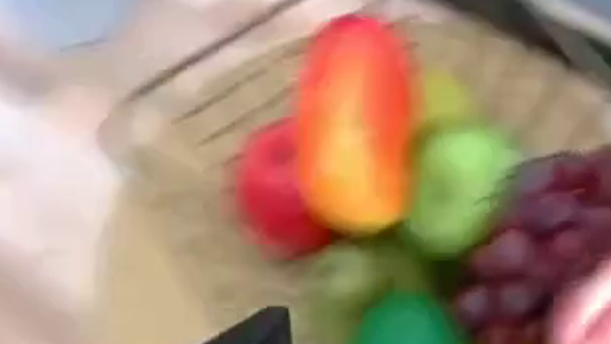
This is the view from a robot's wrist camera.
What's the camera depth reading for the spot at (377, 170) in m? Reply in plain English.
The scene depth at the spot at (377, 170) is 0.312 m.

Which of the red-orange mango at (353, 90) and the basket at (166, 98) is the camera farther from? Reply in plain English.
Checking the red-orange mango at (353, 90) against the basket at (166, 98), the farther from the camera turns out to be the basket.

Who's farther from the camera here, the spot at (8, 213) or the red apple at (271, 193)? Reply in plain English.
Comparing the red apple at (271, 193) and the spot at (8, 213), the more distant object is the spot at (8, 213).

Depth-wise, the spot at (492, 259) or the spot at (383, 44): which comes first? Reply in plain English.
Looking at the spot at (492, 259) and the spot at (383, 44), what sits nearer the lens is the spot at (492, 259).

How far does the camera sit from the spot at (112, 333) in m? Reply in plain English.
Along the camera's viewing axis, the spot at (112, 333) is 0.426 m out.

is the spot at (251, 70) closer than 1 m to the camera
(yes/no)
Yes.

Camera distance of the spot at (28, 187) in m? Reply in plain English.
The spot at (28, 187) has a depth from the camera of 0.471 m.

